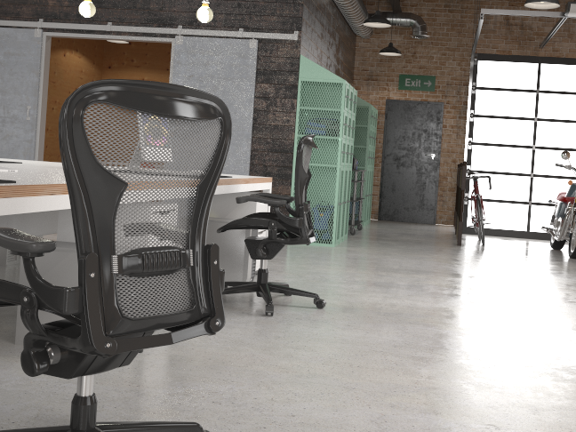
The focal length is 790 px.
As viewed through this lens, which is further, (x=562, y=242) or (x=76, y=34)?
(x=562, y=242)

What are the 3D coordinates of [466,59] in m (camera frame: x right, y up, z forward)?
(3.04, 2.68, 13.14)

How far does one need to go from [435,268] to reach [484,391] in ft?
13.5

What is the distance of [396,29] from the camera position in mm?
13349

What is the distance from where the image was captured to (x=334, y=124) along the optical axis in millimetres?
8621

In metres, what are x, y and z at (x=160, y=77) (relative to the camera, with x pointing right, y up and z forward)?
(-2.28, 2.49, 14.22)

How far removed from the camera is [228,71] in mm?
8767

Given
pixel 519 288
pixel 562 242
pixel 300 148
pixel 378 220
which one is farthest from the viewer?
pixel 378 220

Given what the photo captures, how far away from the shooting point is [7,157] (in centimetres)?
933

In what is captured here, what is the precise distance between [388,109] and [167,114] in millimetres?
11675

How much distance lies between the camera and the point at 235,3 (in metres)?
8.74

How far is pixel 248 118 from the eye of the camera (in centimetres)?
875

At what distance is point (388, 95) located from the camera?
1344 centimetres

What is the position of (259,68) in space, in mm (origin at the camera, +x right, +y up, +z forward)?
(-320, 1647, 8723)

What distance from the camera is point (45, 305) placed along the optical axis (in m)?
1.99

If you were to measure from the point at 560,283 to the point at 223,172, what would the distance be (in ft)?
12.7

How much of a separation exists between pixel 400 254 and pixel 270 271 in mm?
2272

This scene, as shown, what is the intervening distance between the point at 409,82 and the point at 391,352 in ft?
32.9

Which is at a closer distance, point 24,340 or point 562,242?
point 24,340

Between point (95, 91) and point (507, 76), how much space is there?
12066mm

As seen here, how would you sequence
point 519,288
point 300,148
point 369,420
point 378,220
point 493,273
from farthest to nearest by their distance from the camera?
point 378,220 > point 493,273 > point 519,288 > point 300,148 > point 369,420

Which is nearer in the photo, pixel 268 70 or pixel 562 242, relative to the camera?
pixel 268 70

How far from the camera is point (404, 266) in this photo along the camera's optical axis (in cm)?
736
